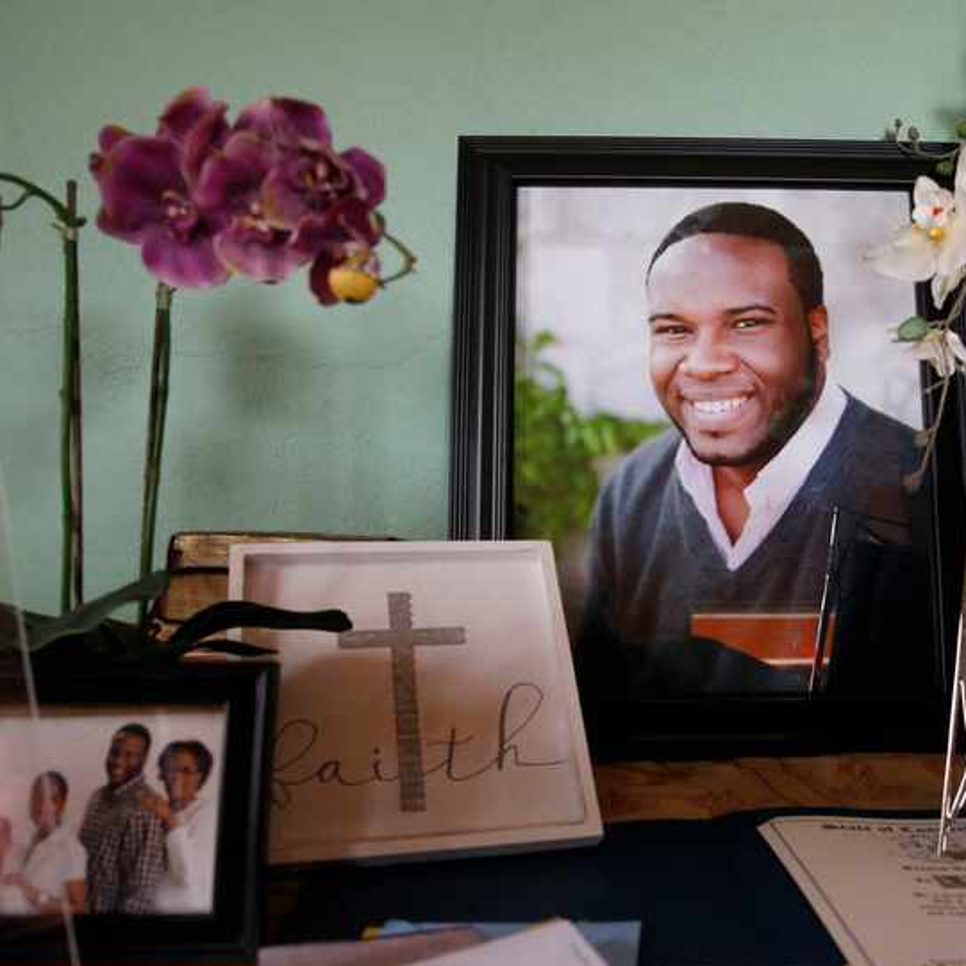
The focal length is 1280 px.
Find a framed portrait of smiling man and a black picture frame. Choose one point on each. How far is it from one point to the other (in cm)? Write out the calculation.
Framed portrait of smiling man: at (713, 433), depth ≈ 88.7 cm
Black picture frame: at (488, 436), depth ≈ 87.5 cm
Offset in the image plane ≈ 15.5 cm
Depth offset = 88.7 − 87.5 = 1.2 cm
Straight-line distance = √(offset in the image plane² + depth offset²) = √(15.5² + 1.2²) = 15.5 cm
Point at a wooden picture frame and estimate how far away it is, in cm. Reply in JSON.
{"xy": [847, 604], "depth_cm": 87.9}
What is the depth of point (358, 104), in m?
0.908
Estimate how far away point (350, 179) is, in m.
0.609
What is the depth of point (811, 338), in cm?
89.6
